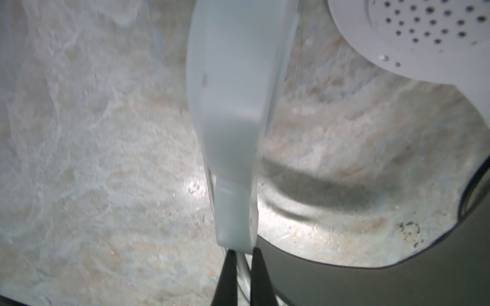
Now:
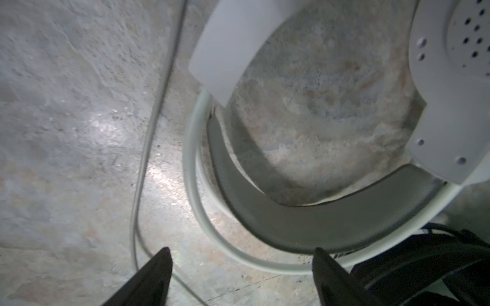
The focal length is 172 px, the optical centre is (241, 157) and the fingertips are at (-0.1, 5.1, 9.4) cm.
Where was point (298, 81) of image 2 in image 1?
[298, 89]
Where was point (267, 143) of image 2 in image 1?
[300, 151]
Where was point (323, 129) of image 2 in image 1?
[348, 109]
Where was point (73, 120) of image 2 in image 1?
[172, 206]
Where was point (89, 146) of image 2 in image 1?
[186, 217]
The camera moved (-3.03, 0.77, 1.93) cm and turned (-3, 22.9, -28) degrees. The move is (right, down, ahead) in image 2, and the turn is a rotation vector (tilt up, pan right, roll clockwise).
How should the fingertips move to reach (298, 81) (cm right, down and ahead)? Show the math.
Same point in image 1: (298, 89)
Lens distortion: small
Without the rotation = (298, 89) rotated by (3, -22.9, 28) degrees = (256, 101)
Shift in x = 256 - 298 = -42 px
Pixels from centre = 256 - 241 = 15 px
Depth = (focal length * move right - pixels from centre * move ahead) / shift = (172 * (-3.03) - 15 * 1.93) / (-42) = (-521.16 - 28.95) / (-42) = -550.11 / (-42) = 13.1 cm
Right of the camera ~ 4.4 cm
Down from the camera ~ -5.4 cm
Offset = (right, down, depth) - fingertips = (4.4, -5.4, 13.1) - (-0.1, 5.1, 9.4) = (4.5, -10.5, 3.7) cm
Between the fingers? no
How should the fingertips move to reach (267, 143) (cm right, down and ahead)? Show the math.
Same point in image 1: (300, 151)
Lens distortion: small
Without the rotation = (300, 151) rotated by (3, -22.9, 28) degrees = (230, 154)
Shift in x = 230 - 267 = -37 px
Pixels from centre = 230 - 241 = -11 px
Depth = (focal length * move right - pixels from centre * move ahead) / shift = (172 * (-3.03) - (-11) * 1.93) / (-37) = (-521.16 - (-21.23)) / (-37) = -499.93 / (-37) = 13.5 cm
Right of the camera = (x - centre x) * depth / focal length = (267 - 241) * 13.5 / 172 = 2.0 cm
Down from the camera = (y - centre y) * depth / focal length = (143 - 157) * 13.5 / 172 = -1.1 cm
Offset = (right, down, depth) - fingertips = (2.0, -1.1, 13.5) - (-0.1, 5.1, 9.4) = (2.1, -6.2, 4.1) cm
Between the fingers? no
